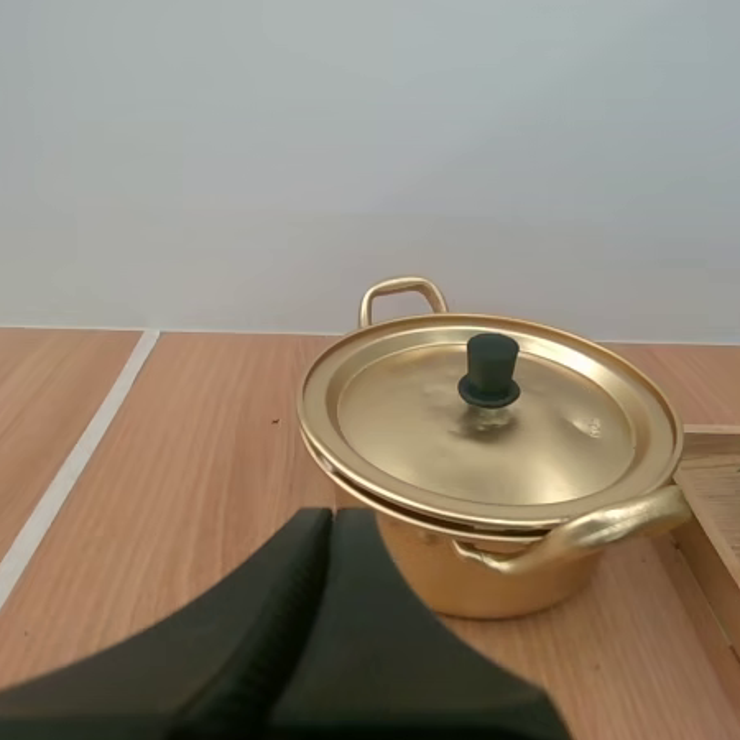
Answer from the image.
Teleop here, how wide is the black knob so I can set the jaws, in mm? No need to be exact. Digits only. 20
Find the depth of the black knob. (Unit: mm) No need to be exact. Digits only. 281
From the image, estimate how long the black knob really is. (Unit: mm) No need to be exact. Digits only. 32
